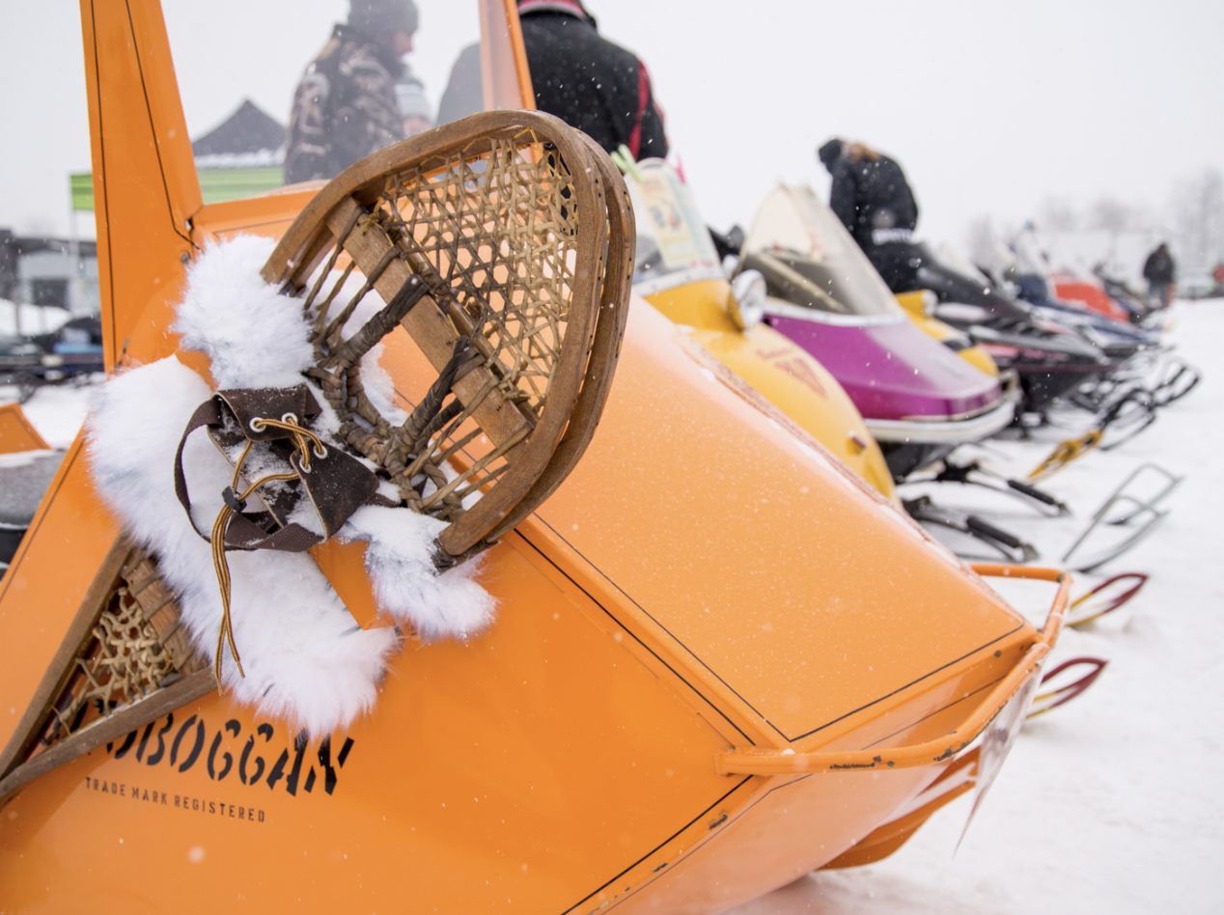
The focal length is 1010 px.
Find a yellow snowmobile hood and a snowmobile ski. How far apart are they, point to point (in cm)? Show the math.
Yellow snowmobile hood: at (779, 374), depth ≈ 187.8 cm
Snowmobile ski: at (972, 529), depth ≈ 235.9 cm
Offset across the image ≈ 62.0 cm
Depth offset = 235.9 − 187.8 = 48.1 cm
Straight-line distance = √(offset across the image² + depth offset²) = √(62.0² + 48.1²) = 78.5 cm
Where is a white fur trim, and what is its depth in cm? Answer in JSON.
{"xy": [267, 585], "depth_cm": 95.9}
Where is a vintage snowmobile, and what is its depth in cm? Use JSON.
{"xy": [738, 318], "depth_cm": 197.0}
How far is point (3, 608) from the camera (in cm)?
110.1
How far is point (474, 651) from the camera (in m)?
0.936
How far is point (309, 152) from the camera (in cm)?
130.8
